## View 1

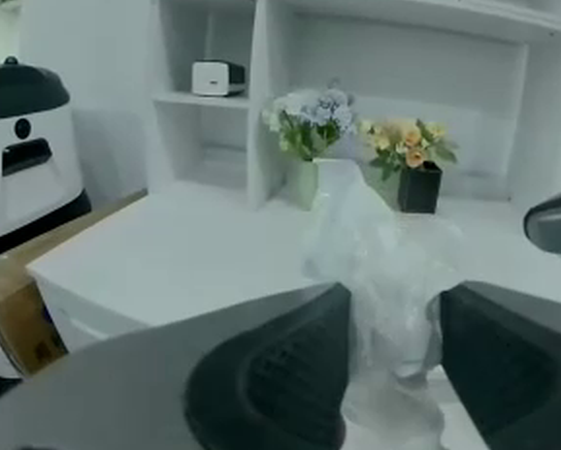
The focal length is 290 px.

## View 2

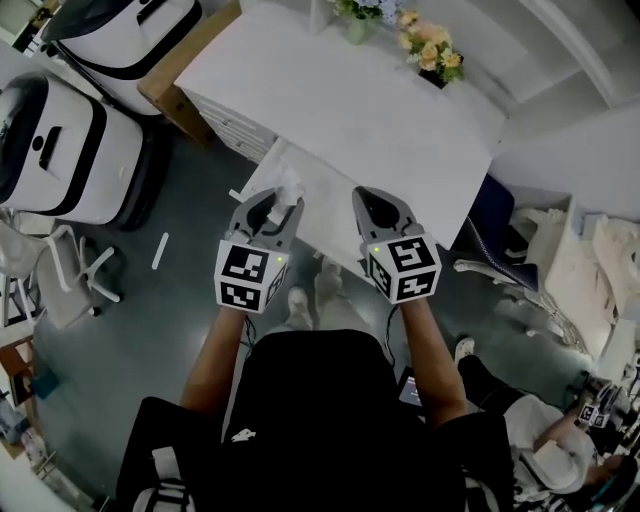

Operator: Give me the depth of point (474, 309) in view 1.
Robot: 8 cm
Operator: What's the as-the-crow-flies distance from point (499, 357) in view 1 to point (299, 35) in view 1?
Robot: 88 cm
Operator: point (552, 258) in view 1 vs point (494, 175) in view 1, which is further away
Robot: point (494, 175) in view 1
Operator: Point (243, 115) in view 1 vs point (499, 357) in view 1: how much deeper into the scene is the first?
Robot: 83 cm
